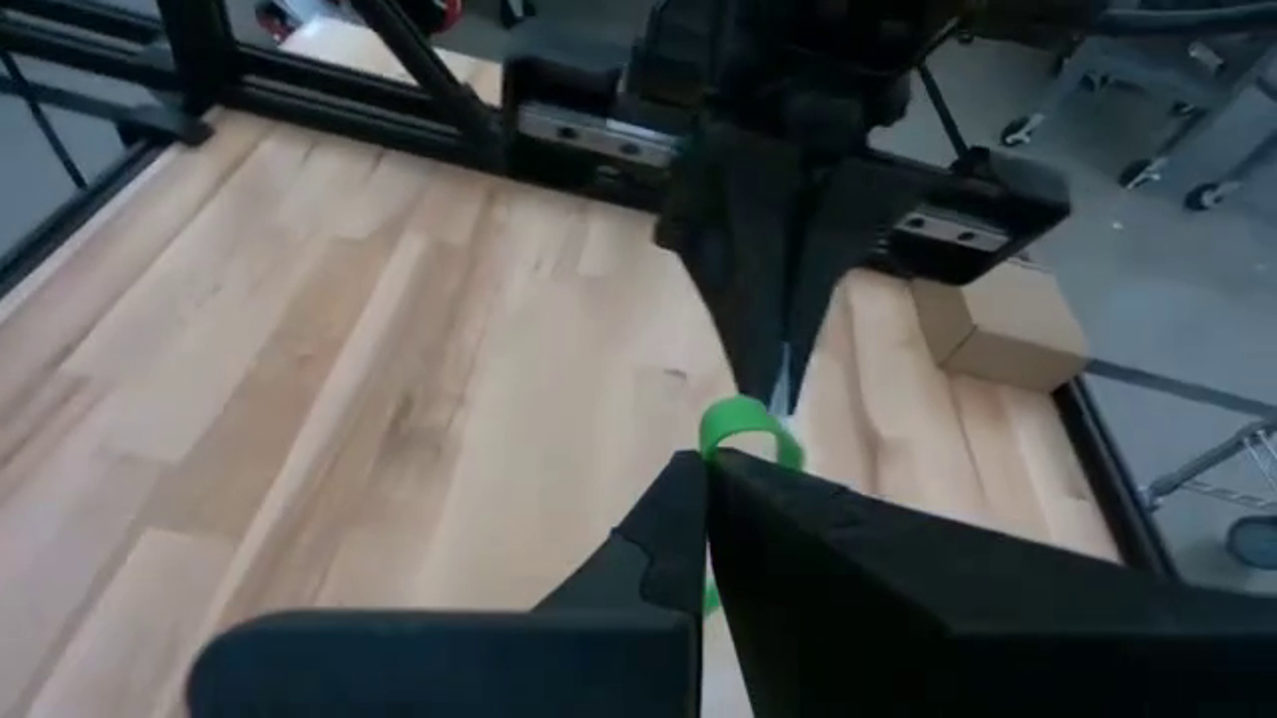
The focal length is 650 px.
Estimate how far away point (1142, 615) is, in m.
0.041
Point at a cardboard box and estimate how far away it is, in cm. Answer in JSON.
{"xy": [1004, 336], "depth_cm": 49.4}
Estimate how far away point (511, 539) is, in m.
0.348
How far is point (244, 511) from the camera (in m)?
0.323
